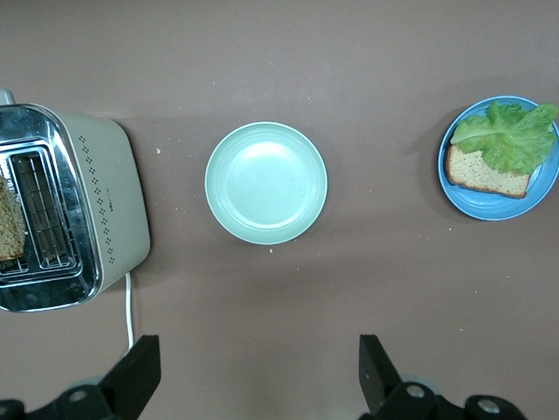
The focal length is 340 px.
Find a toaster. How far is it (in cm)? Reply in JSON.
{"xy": [68, 166], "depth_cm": 38.9}
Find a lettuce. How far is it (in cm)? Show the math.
Position in the image: (515, 139)
Edges: (503, 171), (505, 105)
Size in the image = √((505 − 503)² + (171 − 105)²) = 66 px
Real size ≈ 10.2 cm
Distance from the camera = focal length × real size / size in the image = 340 × 10.2 / 66 = 52.5 cm
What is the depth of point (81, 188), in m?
0.398
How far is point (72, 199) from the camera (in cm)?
39.5
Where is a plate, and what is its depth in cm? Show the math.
Position in the image: (266, 183)
Edges: (205, 183), (327, 183)
Size in the image = 327 − 205 = 122 px
Real size ≈ 19.7 cm
Distance from the camera = focal length × real size / size in the image = 340 × 19.7 / 122 = 54.9 cm
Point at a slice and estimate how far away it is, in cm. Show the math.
Position in the image: (468, 171)
Edges: (445, 162), (528, 184)
Size in the image = √((528 − 445)² + (184 − 162)²) = 86 px
Real size ≈ 14.2 cm
Distance from the camera = focal length × real size / size in the image = 340 × 14.2 / 86 = 56.1 cm
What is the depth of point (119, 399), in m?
0.114
